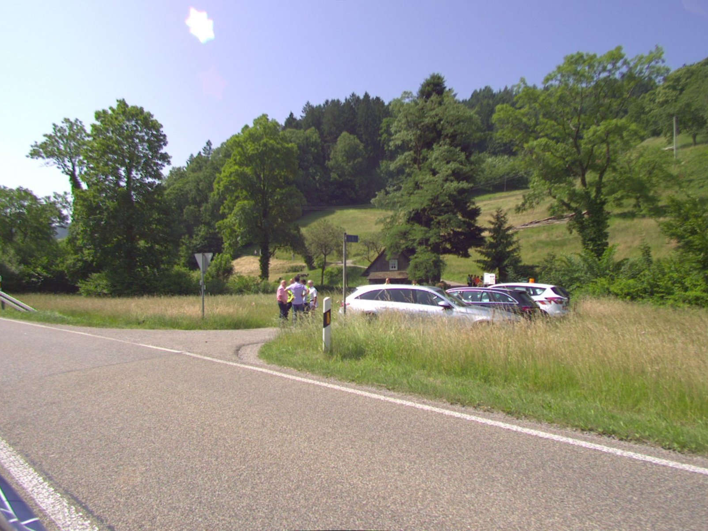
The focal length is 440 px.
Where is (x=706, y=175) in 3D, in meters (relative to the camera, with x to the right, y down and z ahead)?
(54.41, -13.46, 69.56)

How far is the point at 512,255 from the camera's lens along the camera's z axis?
43151mm

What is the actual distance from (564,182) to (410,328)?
39.8 meters

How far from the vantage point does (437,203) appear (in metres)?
45.8

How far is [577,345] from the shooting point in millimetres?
6848

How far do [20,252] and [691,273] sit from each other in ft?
189

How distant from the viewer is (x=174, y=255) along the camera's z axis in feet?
149

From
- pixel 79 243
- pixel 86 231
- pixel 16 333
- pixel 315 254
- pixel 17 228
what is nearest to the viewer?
pixel 16 333

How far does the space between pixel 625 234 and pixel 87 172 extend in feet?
197

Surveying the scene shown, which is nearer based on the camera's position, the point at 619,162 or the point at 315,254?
the point at 619,162

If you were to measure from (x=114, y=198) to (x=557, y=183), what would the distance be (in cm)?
4225

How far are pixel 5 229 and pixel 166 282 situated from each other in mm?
25941

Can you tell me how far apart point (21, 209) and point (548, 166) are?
5696 cm

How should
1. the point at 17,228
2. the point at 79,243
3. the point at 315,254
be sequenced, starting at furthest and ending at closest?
1. the point at 315,254
2. the point at 17,228
3. the point at 79,243

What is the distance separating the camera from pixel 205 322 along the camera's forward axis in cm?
1435

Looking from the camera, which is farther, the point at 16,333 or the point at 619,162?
the point at 619,162

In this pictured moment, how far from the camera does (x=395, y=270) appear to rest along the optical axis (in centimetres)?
4756

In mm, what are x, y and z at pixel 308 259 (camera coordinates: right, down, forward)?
(-8210, -984, 79150)

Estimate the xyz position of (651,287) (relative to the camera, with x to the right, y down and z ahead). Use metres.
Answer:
(16.42, 1.17, 24.80)

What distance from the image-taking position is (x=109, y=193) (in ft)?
131

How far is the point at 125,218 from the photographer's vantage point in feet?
141

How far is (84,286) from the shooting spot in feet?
138

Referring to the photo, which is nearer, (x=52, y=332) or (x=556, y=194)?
(x=52, y=332)
